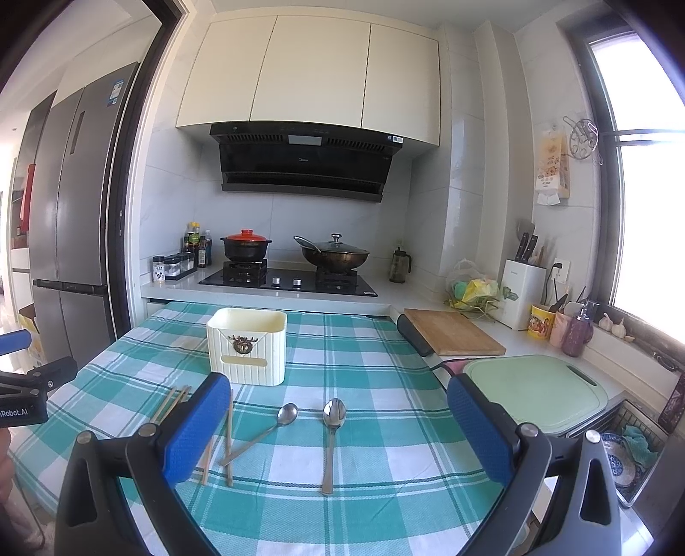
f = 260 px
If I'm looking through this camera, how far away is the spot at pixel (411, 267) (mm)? 1375 millimeters
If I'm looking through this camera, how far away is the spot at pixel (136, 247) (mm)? 808 millimeters
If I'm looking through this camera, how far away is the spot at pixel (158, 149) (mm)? 803 millimeters
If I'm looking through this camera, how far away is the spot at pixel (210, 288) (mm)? 956 millimeters
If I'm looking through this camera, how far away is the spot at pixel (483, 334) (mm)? 691 millimeters
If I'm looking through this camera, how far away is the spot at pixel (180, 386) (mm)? 453 millimeters
